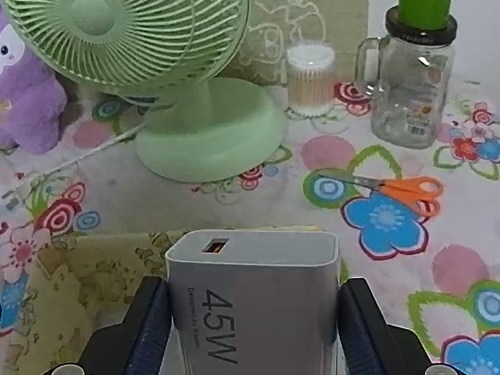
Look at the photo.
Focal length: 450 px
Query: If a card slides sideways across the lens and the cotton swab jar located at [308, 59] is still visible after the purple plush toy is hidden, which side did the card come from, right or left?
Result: left
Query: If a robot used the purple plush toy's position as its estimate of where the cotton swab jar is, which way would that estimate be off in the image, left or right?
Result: left
